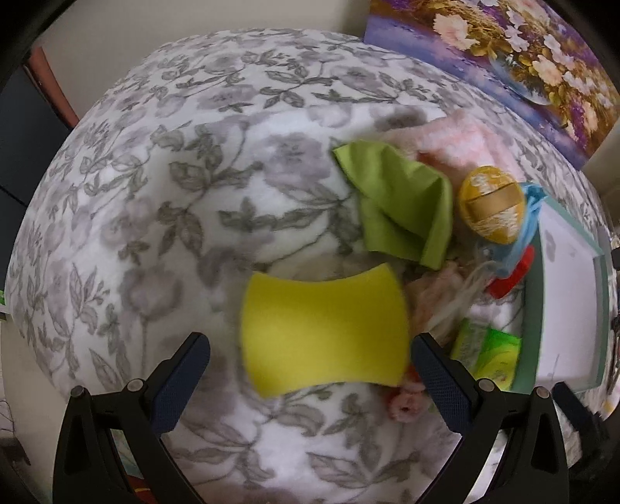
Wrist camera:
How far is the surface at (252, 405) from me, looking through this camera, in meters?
roughly 0.141 meters

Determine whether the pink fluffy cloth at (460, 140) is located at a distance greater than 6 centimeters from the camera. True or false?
true

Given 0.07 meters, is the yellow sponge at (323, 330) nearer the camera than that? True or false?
false

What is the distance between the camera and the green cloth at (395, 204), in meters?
roughly 0.162 meters

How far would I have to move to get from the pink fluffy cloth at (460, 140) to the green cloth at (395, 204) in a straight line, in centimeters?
roughly 7.6 centimeters

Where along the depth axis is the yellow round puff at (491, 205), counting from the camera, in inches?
roughly 4.4 inches

